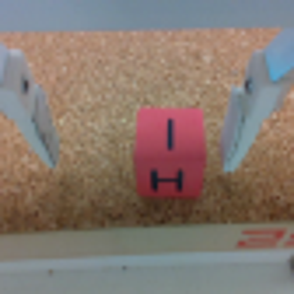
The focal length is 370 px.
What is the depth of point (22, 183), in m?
0.211
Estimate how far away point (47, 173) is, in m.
0.215
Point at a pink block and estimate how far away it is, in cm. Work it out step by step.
Location: (169, 155)
Opposite edges: (169, 110), (169, 194)
Size in the image = 194 - 110 = 84 px
True size ≈ 4.4 cm
Depth = focal length × true size / size in the image = 370 × 4.4 / 84 = 19.4 cm
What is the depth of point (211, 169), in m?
0.214
